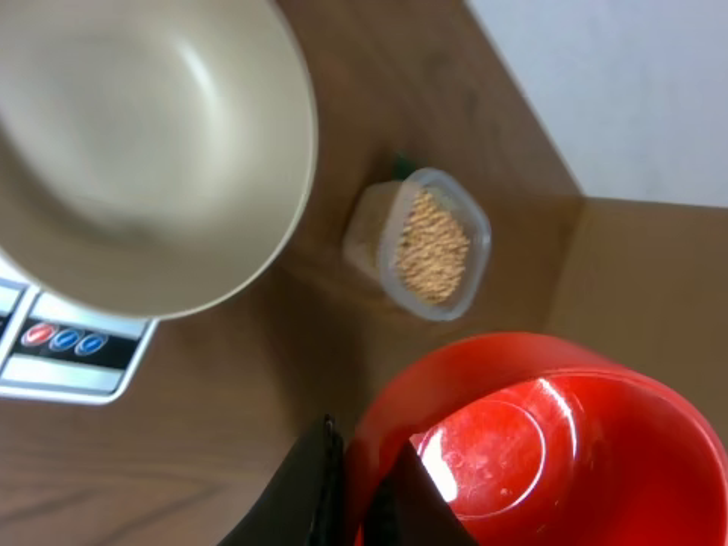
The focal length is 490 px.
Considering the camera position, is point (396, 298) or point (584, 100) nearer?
point (396, 298)

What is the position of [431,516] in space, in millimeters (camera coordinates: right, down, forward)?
(8, 30, 61)

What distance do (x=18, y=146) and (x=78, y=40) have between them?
5.7 centimetres

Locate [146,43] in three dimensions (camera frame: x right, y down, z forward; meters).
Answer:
(-0.109, -0.116, 0.245)

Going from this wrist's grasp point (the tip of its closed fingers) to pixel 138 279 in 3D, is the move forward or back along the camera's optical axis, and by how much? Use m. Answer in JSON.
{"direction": "forward", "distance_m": 0.148}

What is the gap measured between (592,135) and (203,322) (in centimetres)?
60.4

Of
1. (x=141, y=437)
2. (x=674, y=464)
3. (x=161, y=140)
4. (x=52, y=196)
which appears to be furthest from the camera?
(x=141, y=437)

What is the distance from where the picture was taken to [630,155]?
2.361 ft

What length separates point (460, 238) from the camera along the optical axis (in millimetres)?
509

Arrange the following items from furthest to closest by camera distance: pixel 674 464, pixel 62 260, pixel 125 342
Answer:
pixel 125 342
pixel 62 260
pixel 674 464

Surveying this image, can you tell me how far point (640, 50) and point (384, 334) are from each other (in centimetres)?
40.0

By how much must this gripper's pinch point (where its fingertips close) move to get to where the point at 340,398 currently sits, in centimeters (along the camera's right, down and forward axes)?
(-2.2, 9.5, 41.1)

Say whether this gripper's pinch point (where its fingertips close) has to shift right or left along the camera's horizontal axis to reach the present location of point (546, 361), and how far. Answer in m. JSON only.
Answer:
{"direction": "right", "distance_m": 0.032}

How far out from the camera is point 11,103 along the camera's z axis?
0.219 m

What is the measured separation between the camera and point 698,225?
2.576 feet

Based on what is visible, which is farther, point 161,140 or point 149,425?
point 149,425

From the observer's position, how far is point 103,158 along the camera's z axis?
25.6 cm

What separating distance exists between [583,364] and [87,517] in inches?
14.38

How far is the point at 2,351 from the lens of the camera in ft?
0.843

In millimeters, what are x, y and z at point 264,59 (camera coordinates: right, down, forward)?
(-51, -109, 250)

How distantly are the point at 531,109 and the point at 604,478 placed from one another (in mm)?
657

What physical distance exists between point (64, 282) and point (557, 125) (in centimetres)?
67.5

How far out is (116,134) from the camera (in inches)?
10.16

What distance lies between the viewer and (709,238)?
2.534 ft

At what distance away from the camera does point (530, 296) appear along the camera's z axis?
82.3 centimetres

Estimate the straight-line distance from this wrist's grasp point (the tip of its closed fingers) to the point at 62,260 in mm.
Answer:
184

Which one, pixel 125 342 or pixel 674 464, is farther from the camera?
pixel 125 342
